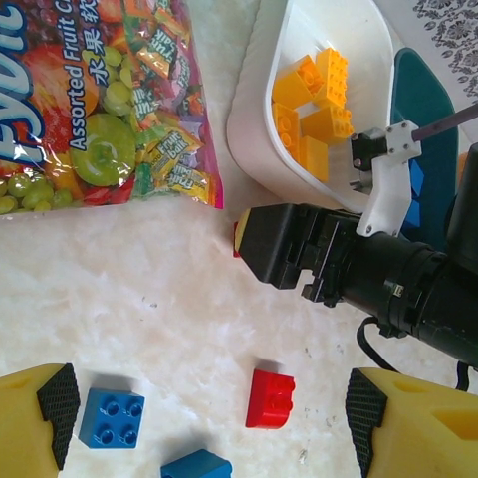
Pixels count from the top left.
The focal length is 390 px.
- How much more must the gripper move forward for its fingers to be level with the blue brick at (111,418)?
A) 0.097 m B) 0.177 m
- A) 0.097 m
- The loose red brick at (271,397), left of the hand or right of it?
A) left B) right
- B) right
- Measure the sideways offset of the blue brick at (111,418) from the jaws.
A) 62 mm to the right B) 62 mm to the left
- B) 62 mm to the left
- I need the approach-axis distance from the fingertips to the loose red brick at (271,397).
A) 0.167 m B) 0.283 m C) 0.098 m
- A) 0.167 m
